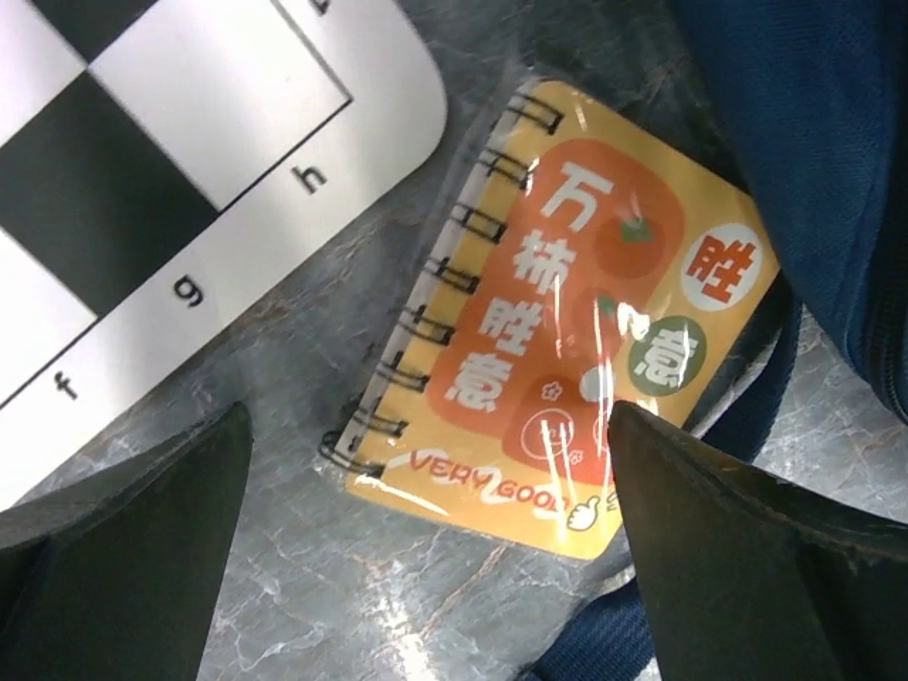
distance, fingertips to the bag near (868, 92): 10.6 centimeters
